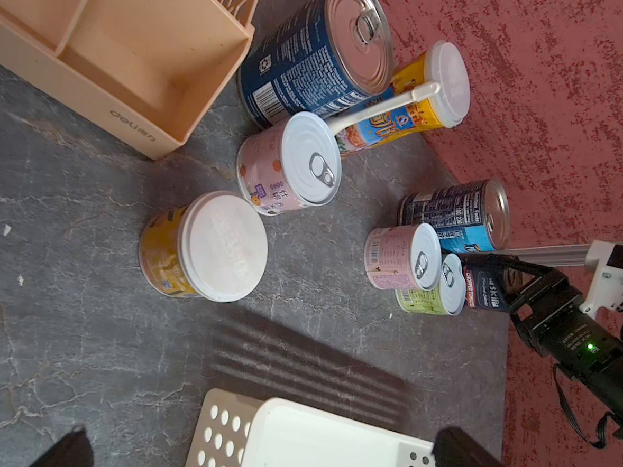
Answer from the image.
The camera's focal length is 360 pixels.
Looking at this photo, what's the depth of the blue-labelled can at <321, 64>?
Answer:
Estimated at 27.0 cm.
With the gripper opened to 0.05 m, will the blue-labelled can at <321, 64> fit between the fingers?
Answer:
No
